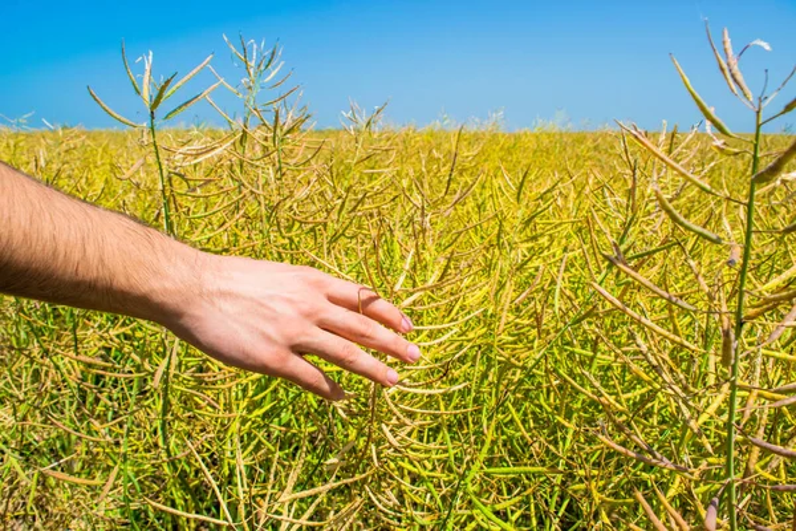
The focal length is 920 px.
Prompt: Estimate the camera's range to the seed pod at (667, 159). I need it in cm.
Response: about 48.4 centimeters

Prompt: What's the depth of the spot at pixel (0, 211) in this frame (cm)?
Response: about 70.1 centimeters

Prompt: Checking: how far is the seed pod at (667, 159) from the spot at pixel (0, 211) (cm)?
Response: about 49.6 centimeters

